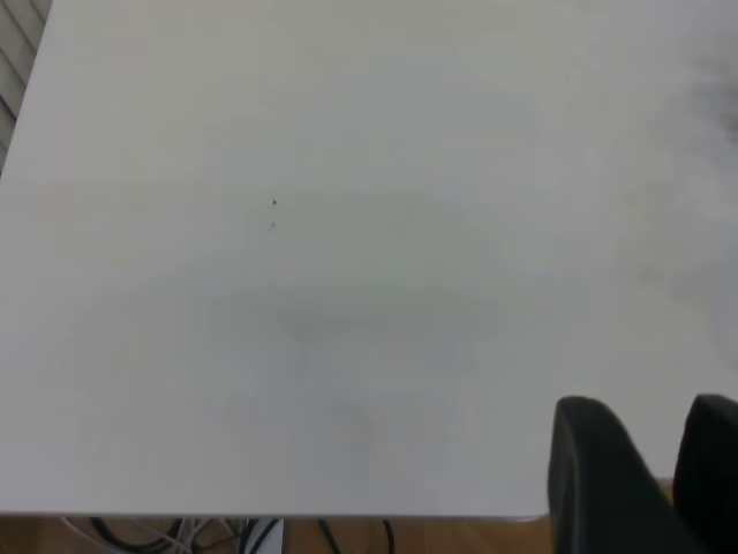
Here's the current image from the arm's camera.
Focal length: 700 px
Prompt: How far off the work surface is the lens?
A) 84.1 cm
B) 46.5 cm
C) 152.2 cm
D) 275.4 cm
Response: B

